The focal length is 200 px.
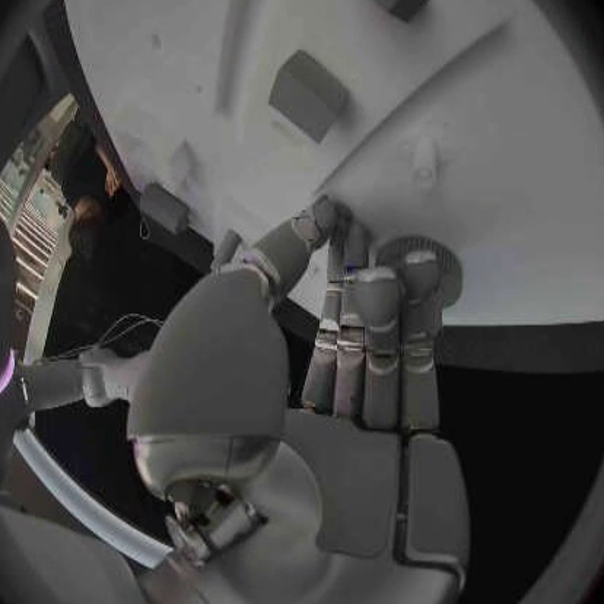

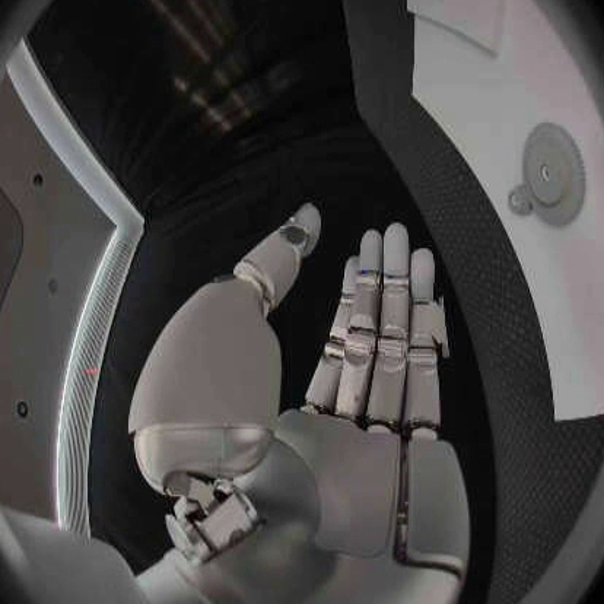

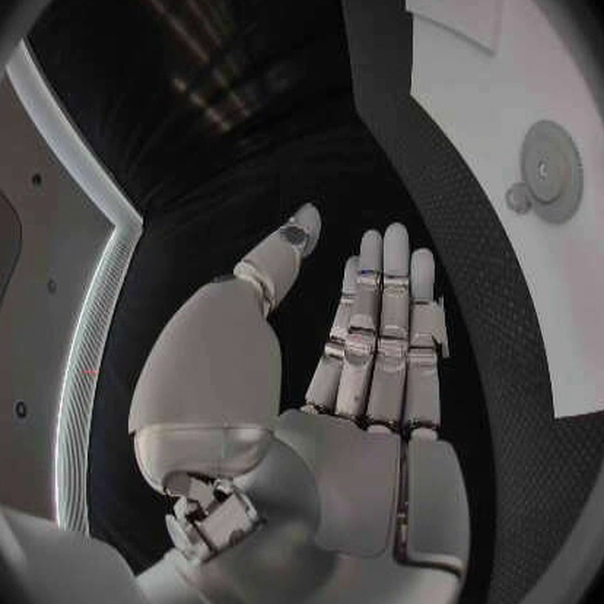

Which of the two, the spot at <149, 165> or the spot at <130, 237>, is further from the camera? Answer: the spot at <130, 237>
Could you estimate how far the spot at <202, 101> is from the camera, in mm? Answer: about 879 mm
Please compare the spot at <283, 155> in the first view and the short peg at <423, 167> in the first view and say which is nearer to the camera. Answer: the short peg at <423, 167> in the first view
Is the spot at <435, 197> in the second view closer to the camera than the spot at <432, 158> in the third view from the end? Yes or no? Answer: no
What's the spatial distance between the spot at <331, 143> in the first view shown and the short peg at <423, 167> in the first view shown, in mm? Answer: about 38 mm
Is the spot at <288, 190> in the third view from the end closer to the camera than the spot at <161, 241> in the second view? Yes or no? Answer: yes
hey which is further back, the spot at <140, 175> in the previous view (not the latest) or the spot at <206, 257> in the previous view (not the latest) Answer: the spot at <140, 175> in the previous view (not the latest)
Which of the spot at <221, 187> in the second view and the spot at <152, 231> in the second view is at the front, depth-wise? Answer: the spot at <221, 187> in the second view
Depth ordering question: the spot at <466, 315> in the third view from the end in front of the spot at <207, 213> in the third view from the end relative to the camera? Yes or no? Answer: yes
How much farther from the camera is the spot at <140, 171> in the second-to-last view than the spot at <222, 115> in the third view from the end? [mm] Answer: 1079 mm
